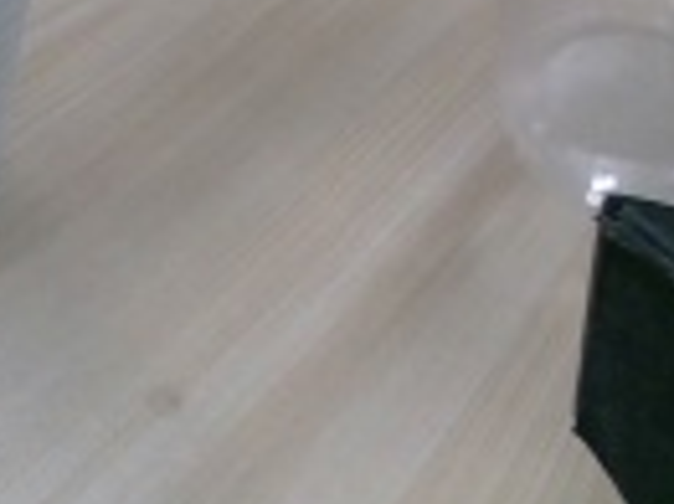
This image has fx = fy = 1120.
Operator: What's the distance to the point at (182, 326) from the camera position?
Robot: Around 20.9 cm.
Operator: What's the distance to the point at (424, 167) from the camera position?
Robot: Around 26.3 cm.
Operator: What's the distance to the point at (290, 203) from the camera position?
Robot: Around 23.9 cm.
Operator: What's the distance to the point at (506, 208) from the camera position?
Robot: Around 26.5 cm.
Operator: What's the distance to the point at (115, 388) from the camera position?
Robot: Around 19.5 cm.
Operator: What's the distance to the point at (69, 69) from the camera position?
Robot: Around 23.9 cm.
